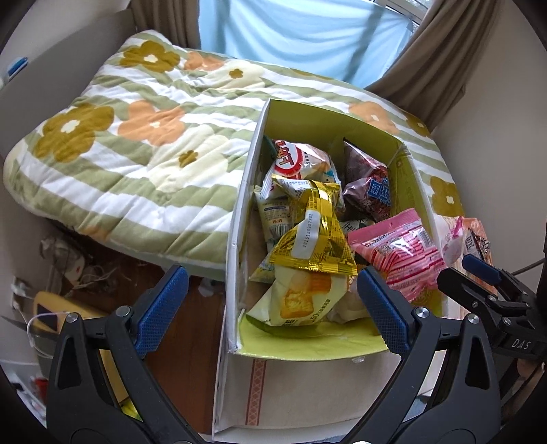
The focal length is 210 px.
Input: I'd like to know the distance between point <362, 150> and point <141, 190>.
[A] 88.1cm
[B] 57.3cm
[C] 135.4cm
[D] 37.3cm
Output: B
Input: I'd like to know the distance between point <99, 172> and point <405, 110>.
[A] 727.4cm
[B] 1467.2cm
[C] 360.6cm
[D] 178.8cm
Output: D
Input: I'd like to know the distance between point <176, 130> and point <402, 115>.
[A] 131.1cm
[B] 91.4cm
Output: A
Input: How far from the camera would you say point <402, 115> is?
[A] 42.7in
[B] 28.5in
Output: A
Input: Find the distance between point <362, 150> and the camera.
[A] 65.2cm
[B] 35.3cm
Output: B
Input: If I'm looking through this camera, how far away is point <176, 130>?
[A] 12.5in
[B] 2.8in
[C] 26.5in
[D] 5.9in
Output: C
